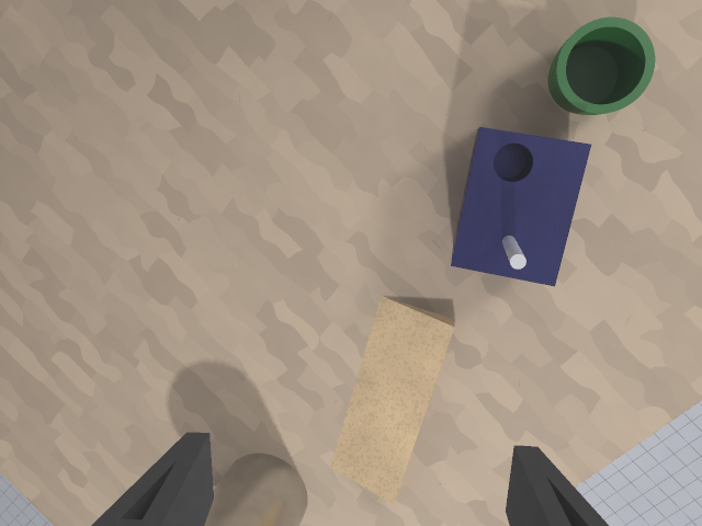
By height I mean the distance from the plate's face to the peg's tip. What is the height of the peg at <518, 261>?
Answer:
5.5 cm.
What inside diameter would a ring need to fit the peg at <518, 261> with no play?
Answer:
0.7 cm.
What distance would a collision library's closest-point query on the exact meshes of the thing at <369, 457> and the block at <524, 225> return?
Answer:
5.1 cm.
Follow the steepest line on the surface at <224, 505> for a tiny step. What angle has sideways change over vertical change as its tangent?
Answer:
0 deg.
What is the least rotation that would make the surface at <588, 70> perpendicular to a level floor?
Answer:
90 deg.
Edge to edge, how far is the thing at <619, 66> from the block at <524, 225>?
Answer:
1.7 cm.
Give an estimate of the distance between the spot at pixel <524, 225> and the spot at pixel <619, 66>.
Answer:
12.4 cm.
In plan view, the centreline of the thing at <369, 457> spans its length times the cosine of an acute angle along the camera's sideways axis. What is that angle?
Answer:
75 deg.
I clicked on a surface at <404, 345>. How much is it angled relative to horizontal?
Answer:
17 deg.
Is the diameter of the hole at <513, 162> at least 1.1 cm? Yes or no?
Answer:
Yes.
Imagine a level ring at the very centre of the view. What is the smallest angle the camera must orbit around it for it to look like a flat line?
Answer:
73 deg.
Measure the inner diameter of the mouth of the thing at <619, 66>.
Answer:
4.0 cm.
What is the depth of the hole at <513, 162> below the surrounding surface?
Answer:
3.9 cm.
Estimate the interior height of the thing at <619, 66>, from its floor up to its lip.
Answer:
4.7 cm.
